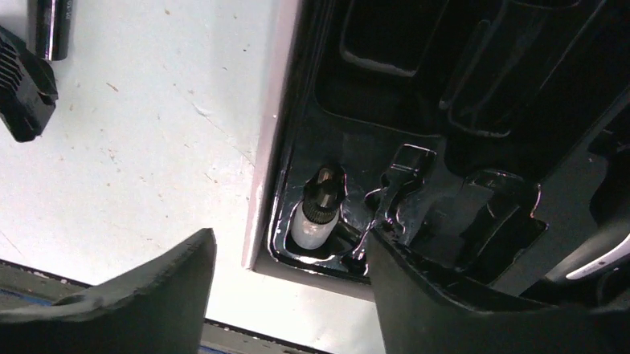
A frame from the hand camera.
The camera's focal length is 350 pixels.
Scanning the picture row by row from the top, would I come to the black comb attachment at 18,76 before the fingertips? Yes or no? yes
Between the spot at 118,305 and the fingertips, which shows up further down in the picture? the spot at 118,305
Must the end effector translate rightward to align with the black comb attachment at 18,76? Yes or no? no
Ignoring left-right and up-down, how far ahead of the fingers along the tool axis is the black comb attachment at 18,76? about 99 mm
